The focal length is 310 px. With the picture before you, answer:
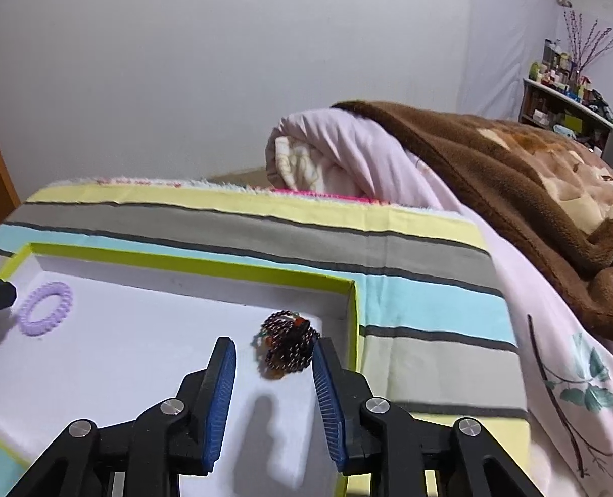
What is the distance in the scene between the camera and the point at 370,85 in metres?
1.22

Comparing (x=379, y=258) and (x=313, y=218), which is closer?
(x=379, y=258)

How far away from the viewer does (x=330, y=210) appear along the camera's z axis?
0.29 metres

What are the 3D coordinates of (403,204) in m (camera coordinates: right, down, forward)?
(0.124, -0.057, 0.383)

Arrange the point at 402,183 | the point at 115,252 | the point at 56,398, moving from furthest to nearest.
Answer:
the point at 402,183 > the point at 115,252 > the point at 56,398

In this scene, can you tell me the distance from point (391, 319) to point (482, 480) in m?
0.14

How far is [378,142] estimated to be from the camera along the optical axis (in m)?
0.44

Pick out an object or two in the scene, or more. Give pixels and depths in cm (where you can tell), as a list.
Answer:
- brown blanket (526,174): 43.8 cm
- dark beaded bracelet (289,344)
- purple spiral band (43,310)

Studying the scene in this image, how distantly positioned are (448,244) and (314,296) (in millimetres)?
143

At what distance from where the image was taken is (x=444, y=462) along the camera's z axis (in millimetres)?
65

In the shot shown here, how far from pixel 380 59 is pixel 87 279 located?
1373 mm

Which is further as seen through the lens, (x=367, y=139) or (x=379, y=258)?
(x=367, y=139)

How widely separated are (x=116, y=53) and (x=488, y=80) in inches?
72.41

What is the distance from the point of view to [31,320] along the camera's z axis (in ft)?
0.55

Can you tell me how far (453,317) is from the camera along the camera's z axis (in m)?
0.19

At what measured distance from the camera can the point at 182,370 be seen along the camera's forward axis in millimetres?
157

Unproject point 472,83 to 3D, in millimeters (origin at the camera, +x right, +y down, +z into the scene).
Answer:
(944, -921, 1372)

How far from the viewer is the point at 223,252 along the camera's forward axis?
9.38 inches
